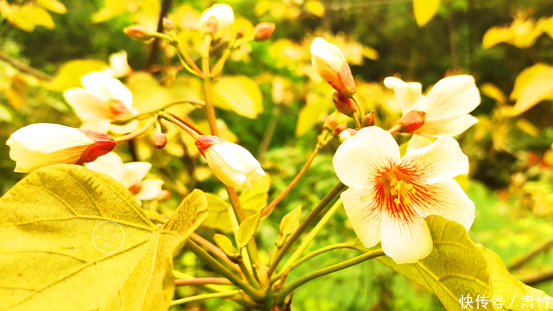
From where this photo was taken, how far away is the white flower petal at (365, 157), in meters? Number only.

0.121

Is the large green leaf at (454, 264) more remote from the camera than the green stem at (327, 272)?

No

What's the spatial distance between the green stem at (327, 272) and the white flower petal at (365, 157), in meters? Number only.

0.053

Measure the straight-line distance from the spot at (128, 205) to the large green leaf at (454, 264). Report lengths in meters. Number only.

0.110

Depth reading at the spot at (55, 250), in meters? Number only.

0.113

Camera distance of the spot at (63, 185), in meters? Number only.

0.117

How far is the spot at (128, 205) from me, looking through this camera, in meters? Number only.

0.123

